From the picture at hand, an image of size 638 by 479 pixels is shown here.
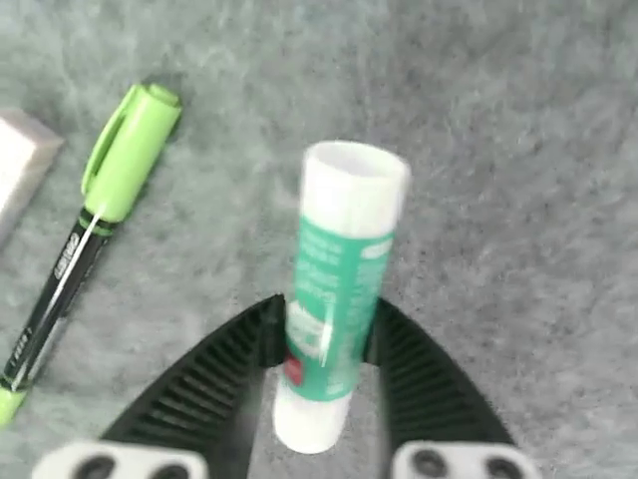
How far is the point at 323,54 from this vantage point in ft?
0.416

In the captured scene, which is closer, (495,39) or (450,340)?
(495,39)

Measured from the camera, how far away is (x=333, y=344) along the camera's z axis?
0.117 metres

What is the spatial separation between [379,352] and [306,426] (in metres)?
0.043

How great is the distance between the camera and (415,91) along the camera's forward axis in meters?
0.130

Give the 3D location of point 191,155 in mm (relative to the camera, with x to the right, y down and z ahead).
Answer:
(-41, -25, 135)

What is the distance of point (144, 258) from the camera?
0.479ft

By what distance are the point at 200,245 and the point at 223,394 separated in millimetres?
63

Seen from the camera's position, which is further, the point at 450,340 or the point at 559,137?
the point at 450,340

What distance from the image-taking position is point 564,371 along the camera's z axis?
0.161 meters

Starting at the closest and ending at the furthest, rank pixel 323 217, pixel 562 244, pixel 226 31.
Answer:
1. pixel 323 217
2. pixel 226 31
3. pixel 562 244

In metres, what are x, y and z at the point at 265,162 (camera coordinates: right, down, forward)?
(-0.019, -0.024, 0.136)

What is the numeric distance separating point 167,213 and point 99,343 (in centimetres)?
5.4

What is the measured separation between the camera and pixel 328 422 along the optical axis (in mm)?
134

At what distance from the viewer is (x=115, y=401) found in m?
0.162

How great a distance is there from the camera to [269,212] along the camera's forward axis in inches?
5.55

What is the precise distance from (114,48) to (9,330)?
10.2cm

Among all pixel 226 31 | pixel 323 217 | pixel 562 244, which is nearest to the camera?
pixel 323 217

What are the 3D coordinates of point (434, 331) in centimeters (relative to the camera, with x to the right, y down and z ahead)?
(3.6, 3.2, 15.5)

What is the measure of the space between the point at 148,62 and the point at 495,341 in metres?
0.141

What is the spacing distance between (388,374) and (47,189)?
116mm

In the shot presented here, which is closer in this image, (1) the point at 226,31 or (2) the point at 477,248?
(1) the point at 226,31

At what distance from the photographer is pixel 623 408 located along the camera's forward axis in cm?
16.6
